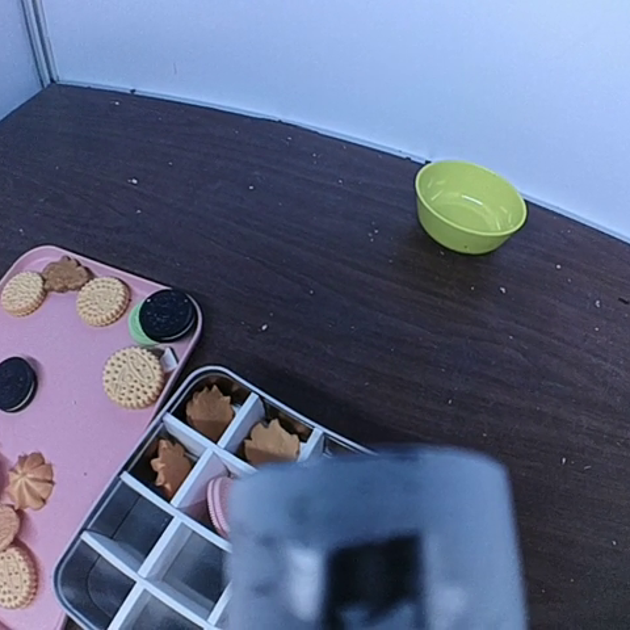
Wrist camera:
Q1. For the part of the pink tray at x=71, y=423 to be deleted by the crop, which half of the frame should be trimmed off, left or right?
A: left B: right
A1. A: left

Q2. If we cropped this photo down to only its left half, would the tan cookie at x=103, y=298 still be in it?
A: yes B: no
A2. A: yes

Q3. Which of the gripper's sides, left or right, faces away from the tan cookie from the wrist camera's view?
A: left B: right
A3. B: right

